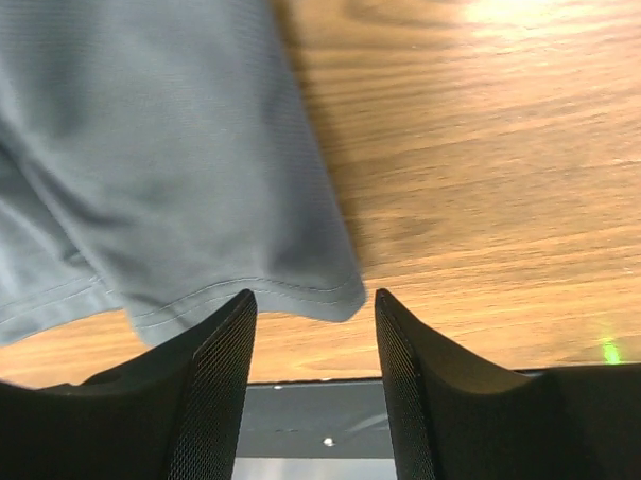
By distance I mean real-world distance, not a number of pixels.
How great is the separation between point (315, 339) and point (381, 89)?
0.442ft

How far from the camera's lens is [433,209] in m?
0.142

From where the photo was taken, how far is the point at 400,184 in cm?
13.6

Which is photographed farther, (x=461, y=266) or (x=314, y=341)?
(x=314, y=341)

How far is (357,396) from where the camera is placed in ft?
0.829

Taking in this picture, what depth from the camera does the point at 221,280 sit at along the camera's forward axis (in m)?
0.162

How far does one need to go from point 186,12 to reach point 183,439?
99 mm

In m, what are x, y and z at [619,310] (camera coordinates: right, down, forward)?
(0.125, 0.030, 0.170)

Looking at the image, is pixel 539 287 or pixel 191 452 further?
pixel 539 287

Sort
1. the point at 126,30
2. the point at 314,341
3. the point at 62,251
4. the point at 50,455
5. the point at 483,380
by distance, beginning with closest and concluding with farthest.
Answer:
the point at 50,455 → the point at 483,380 → the point at 126,30 → the point at 62,251 → the point at 314,341

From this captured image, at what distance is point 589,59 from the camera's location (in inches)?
4.02

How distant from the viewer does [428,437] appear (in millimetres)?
71

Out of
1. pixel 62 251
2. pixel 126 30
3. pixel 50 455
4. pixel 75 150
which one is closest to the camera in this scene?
pixel 50 455

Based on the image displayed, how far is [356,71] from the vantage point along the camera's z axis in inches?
4.38

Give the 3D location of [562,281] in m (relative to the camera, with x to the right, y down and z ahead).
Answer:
(0.095, 0.016, 0.160)

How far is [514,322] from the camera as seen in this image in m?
0.183

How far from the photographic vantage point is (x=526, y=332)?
187mm

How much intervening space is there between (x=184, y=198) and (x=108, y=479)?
9.7 cm

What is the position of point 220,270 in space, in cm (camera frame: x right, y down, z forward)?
(-3.8, 1.2, 16.0)

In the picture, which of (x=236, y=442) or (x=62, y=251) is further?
(x=62, y=251)

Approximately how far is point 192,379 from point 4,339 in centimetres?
18.4

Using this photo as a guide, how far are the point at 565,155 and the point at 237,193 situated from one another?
0.101 m

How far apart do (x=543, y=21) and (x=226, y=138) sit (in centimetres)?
8.8
